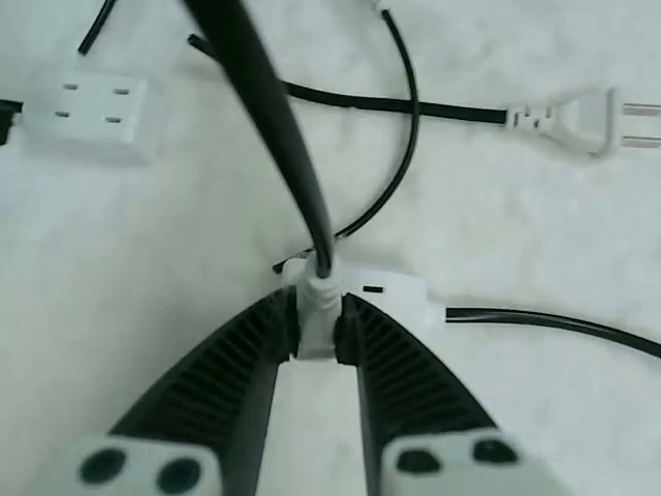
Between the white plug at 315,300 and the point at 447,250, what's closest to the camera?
the white plug at 315,300
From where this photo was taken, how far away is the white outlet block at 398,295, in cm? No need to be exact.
about 16 cm
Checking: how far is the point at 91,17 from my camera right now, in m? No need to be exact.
about 0.20 m
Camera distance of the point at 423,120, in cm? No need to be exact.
about 18 cm
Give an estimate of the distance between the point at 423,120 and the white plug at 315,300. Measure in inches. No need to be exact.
about 4 in
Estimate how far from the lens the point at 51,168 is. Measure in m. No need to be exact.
about 0.19 m
